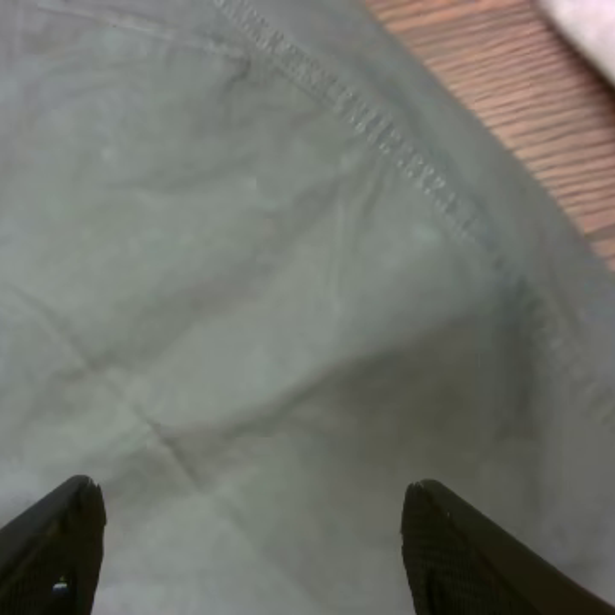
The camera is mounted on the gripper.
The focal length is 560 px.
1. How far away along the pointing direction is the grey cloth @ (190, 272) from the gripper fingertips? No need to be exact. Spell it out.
Sixteen centimetres.
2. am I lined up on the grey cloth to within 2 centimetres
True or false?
False.
